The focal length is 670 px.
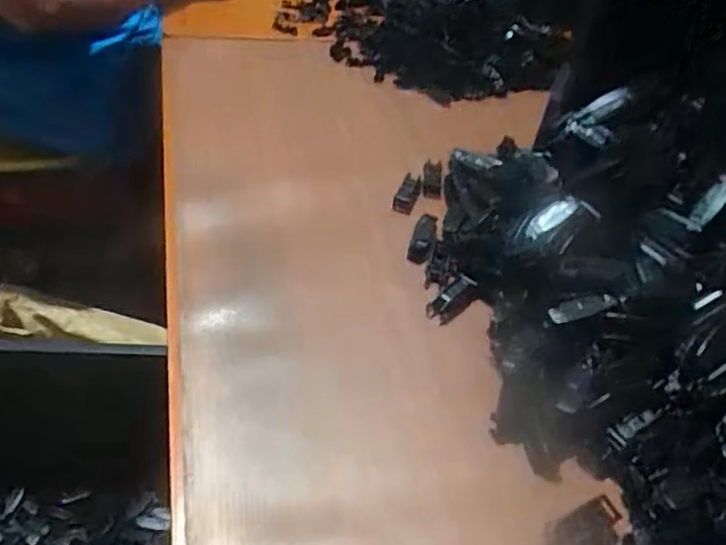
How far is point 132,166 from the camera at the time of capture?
97.3cm

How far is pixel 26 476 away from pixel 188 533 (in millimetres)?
684

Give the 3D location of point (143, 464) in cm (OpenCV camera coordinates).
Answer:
(-30.9, 27.0, 94.4)

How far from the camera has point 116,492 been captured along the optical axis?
0.953 metres

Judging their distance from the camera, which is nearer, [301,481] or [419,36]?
[301,481]

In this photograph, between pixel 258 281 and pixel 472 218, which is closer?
pixel 258 281

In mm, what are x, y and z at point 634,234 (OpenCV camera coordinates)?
(208, -29, 514)

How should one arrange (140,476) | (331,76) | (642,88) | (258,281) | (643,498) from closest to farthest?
(643,498) < (258,281) < (642,88) < (331,76) < (140,476)

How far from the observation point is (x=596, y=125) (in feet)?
1.965

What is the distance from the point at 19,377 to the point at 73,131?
33.4 cm

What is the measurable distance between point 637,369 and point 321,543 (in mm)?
227

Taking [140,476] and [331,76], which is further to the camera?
[140,476]

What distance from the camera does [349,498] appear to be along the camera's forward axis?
1.307 feet

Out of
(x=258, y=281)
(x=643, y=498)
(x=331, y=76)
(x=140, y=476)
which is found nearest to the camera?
(x=643, y=498)

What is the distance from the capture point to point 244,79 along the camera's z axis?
0.876 meters

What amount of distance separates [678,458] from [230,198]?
40.8 cm

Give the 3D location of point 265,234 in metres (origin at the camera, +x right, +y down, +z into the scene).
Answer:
(-0.083, -0.032, 0.569)

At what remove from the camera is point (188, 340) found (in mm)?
464

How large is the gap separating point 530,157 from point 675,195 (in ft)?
0.483

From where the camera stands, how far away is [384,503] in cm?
40.1

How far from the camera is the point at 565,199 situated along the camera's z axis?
1.842ft

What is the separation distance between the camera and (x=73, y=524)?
3.050ft

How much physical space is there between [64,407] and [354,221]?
1.743ft
